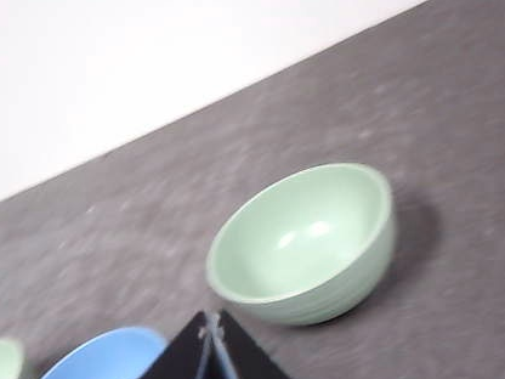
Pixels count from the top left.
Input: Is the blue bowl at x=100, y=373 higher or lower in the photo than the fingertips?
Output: Lower
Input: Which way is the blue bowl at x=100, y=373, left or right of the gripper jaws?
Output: Left
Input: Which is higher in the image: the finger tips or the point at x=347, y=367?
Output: The finger tips
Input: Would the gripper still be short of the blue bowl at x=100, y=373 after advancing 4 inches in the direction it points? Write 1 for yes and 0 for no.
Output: 1
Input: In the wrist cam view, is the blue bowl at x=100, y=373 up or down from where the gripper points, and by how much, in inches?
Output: 7.1 inches down
